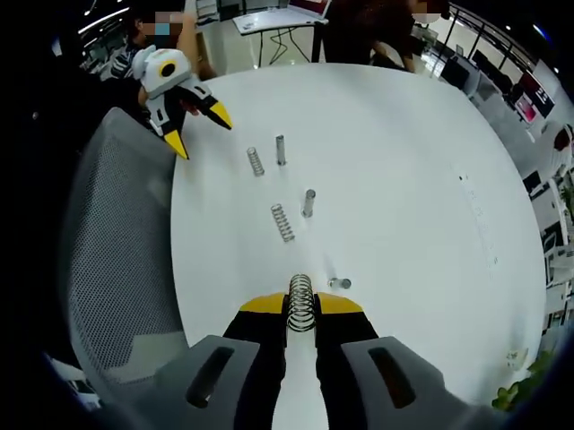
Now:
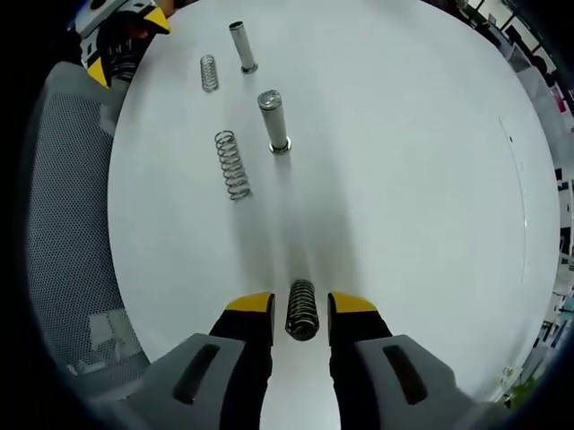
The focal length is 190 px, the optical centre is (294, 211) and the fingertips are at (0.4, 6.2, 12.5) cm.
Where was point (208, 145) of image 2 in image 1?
[262, 210]
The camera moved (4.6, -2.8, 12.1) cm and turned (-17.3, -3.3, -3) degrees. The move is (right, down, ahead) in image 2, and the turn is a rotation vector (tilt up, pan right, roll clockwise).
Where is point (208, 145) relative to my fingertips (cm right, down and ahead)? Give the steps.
Same point in image 1: (262, 210)
Lens distortion: too large to triangulate
Depth by eye ≈ 13.9 cm
Right of the camera ≈ -7.1 cm
Down from the camera ≈ -5.5 cm
Offset = (right, down, depth) - fingertips = (-7.1, -5.5, 13.9) - (0.4, 6.2, 12.5) = (-7.5, -11.7, 1.4) cm
Between the fingers? no
